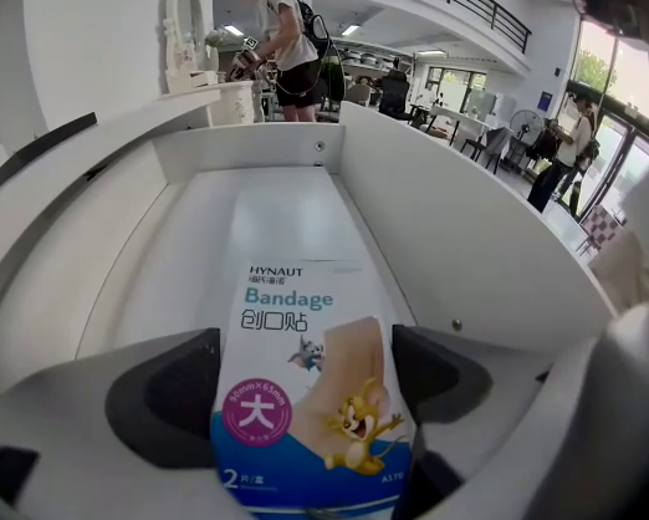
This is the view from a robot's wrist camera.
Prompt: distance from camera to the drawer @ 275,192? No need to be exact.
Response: 208 mm.

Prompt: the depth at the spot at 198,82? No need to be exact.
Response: 594 mm.

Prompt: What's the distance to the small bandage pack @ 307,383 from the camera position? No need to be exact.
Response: 82 mm.

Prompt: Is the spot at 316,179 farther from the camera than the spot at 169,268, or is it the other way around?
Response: The spot at 316,179.

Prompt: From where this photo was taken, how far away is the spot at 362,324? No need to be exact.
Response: 105 mm.

